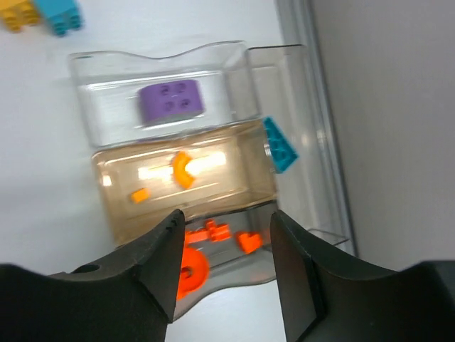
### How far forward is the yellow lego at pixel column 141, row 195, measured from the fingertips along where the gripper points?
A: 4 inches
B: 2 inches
A

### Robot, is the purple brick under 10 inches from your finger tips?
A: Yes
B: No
A

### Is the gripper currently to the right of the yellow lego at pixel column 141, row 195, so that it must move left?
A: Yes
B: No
A

